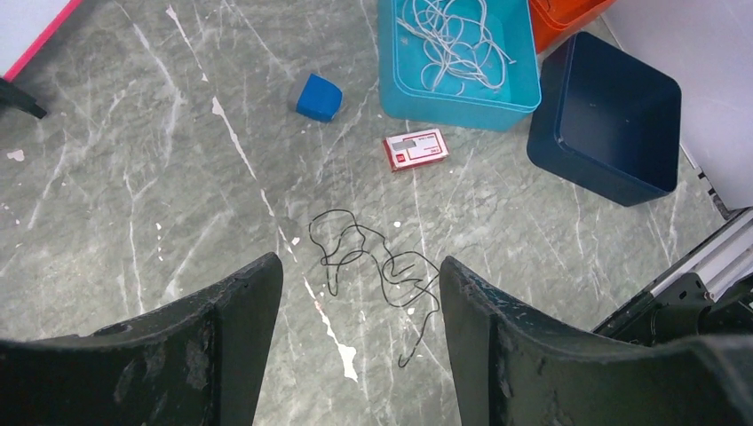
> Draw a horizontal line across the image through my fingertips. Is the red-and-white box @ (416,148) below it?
no
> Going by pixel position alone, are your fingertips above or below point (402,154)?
below
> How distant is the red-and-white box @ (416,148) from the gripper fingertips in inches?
12.2
